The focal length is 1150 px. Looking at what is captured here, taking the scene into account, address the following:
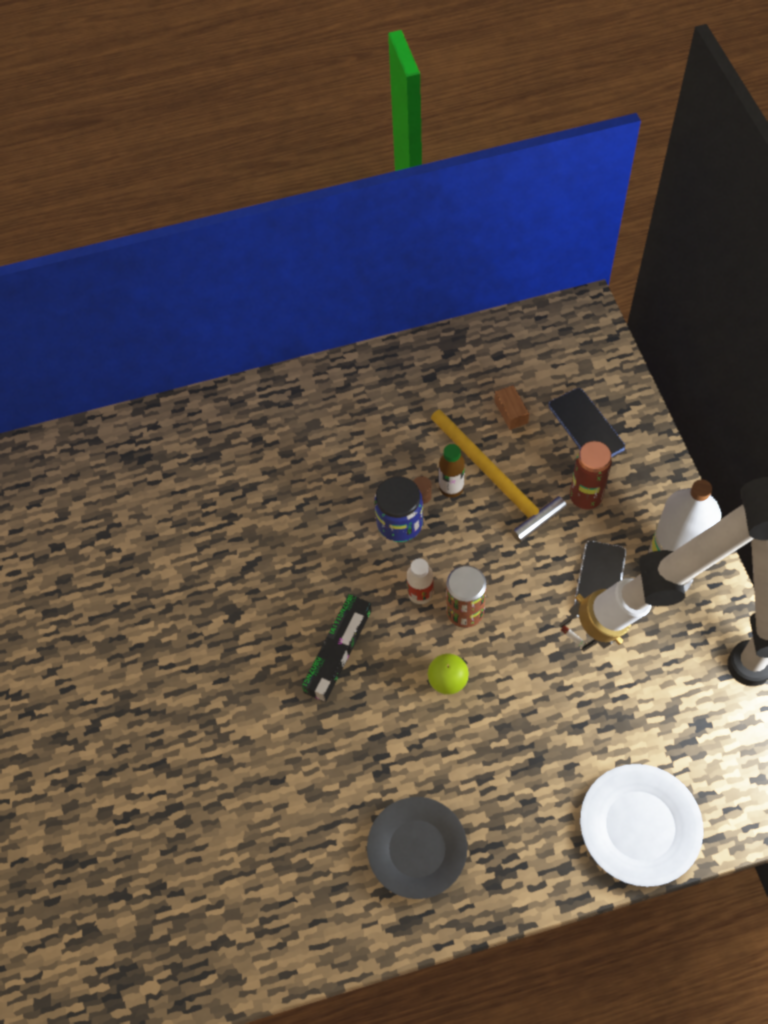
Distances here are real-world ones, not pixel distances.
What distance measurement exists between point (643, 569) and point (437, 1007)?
1434 mm

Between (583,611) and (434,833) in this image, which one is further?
(434,833)

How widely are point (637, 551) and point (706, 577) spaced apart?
127 mm

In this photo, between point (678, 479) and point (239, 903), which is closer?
point (239, 903)

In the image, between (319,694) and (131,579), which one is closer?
(319,694)

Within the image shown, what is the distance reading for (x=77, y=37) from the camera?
414.8 cm

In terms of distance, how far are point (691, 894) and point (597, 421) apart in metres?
1.197

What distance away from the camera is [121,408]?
88.96 inches

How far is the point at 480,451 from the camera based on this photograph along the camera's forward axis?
2.150 metres

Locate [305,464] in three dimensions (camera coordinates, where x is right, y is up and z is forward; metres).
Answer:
(-0.149, 0.090, 2.180)

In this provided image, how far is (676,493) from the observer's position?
6.021ft

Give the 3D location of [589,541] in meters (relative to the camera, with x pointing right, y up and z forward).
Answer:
(0.369, -0.053, 2.068)

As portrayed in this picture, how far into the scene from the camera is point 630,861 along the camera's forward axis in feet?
5.916

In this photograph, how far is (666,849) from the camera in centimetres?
181.2

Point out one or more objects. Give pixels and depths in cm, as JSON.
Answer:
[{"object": "jar", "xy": [398, 509], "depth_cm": 200.5}, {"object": "bottle", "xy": [451, 471], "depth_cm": 205.1}]

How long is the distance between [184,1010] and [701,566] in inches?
39.85

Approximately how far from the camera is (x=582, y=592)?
6.631 ft

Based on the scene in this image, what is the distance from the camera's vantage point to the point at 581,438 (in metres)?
2.171
